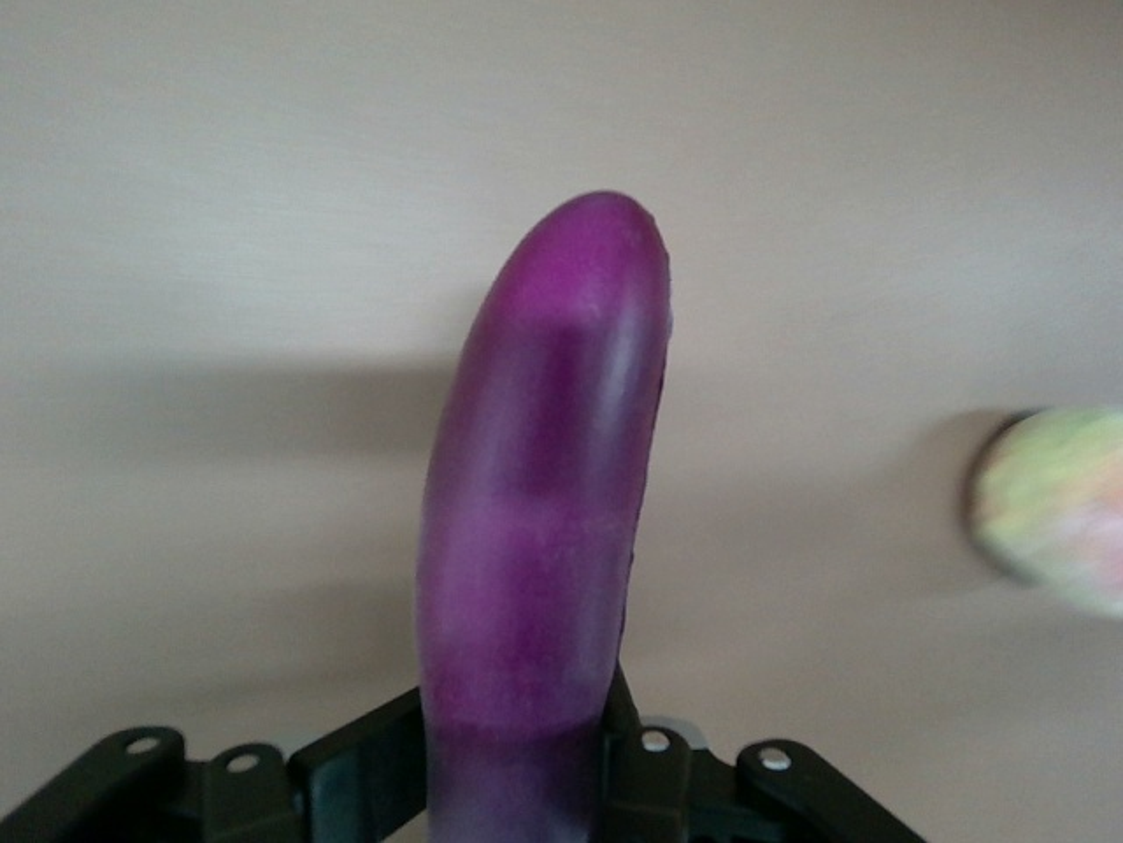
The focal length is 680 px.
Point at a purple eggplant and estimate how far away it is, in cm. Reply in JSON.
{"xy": [536, 482], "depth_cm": 10.2}
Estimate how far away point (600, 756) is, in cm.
11.8
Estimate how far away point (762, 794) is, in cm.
10.1
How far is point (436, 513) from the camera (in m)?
0.109
